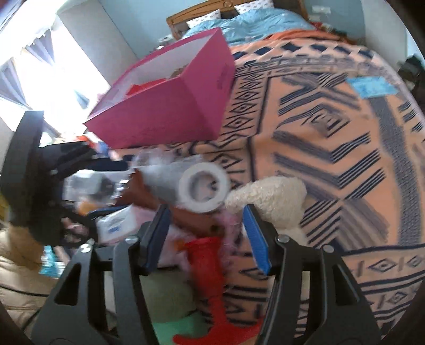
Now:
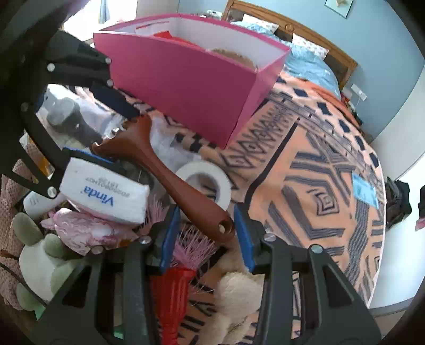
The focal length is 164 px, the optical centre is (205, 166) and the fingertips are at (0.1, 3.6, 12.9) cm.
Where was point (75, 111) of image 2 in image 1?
[103, 178]
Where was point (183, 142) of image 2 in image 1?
[182, 153]
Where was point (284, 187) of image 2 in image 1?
[275, 134]
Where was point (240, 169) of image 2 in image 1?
[230, 144]
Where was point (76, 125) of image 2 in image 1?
[107, 186]
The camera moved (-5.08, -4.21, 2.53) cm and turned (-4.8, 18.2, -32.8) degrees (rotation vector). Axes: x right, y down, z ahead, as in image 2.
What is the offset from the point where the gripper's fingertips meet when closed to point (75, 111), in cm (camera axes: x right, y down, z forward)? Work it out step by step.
Same point in image 1: (103, 178)
Lens distortion: too large to triangulate
Estimated depth ≈ 13.1 cm
Right of the camera ≈ -14.4 cm
Down from the camera ≈ -6.2 cm
From the fingertips = (right, down, depth) − fingertips = (-14.4, -6.2, 13.1) − (0.1, 3.6, 12.9) = (-14.5, -9.8, 0.2) cm
If I closed now, would that point be between the fingertips? no
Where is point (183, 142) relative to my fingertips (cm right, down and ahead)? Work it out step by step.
Same point in image 1: (182, 153)
Lens distortion: small
With the camera's turn undone = (182, 153) rotated by (4.8, -18.2, 32.8) degrees = (143, 111)
Parallax in x = 143 − 183 = -40 px
Pixels from centre = 143 − 205 = -62 px
Depth = (focal length × move right − pixels from centre × move ahead) ÷ parallax = (164 × (-5.08) − (-62) × 2.53) ÷ (-40) = (-833.12 − (-156.86)) ÷ (-40) = -676.26 ÷ (-40) = 16.9 cm
Right of the camera = (x − centre x) × depth ÷ focal length = (183 − 205) × 16.9 ÷ 164 = -2.3 cm
Down from the camera = (y − centre y) × depth ÷ focal length = (142 − 166) × 16.9 ÷ 164 = -2.5 cm
From the fingertips = (right, down, depth) − fingertips = (-2.3, -2.5, 16.9) − (0.1, 3.6, 12.9) = (-2.4, -6.1, 4.0) cm
If I closed now, would that point be between the fingertips? no
